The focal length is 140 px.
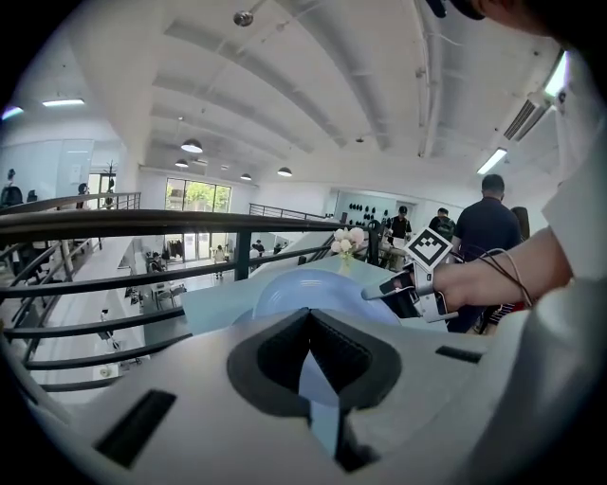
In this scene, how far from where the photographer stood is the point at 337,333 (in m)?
0.071

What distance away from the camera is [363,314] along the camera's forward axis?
0.844ft

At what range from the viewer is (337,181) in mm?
4931

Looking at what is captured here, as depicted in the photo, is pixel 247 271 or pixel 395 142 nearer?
pixel 247 271

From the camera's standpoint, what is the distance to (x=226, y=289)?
1.545 feet

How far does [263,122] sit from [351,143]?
9.240ft

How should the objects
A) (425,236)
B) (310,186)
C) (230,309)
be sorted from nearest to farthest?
(425,236) → (230,309) → (310,186)

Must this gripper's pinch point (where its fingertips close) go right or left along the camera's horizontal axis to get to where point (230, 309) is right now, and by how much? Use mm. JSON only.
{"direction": "left", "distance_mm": 236}

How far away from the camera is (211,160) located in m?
4.779

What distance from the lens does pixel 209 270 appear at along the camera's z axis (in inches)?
20.79

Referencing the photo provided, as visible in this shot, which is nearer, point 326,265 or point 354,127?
point 326,265

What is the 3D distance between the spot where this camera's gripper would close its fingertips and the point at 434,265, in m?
0.218

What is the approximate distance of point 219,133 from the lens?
11.744ft

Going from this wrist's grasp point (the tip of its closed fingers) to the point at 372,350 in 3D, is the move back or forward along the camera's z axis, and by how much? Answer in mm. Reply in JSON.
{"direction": "back", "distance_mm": 58}

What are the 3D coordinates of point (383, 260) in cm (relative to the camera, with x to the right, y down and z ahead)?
(125.7, 34.0, 214.7)

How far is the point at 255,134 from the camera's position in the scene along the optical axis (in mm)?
4130

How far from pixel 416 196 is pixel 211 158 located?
751.2cm

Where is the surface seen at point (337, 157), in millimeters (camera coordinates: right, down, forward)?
(1133, -2993, 4769)

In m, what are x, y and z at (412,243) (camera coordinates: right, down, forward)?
(0.197, 0.009, 0.231)

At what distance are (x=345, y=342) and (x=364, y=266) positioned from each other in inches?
42.75

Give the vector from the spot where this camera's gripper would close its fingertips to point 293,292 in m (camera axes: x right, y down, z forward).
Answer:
(-0.032, 0.048, 0.153)

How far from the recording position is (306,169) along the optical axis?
549.1 cm

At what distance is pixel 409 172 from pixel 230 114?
214.08 inches

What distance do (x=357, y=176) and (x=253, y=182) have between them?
190.93 inches

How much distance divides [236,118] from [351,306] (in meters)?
5.117

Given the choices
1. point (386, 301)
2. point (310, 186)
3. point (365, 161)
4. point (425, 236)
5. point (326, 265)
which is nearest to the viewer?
point (425, 236)

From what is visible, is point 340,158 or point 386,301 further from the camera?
point 340,158
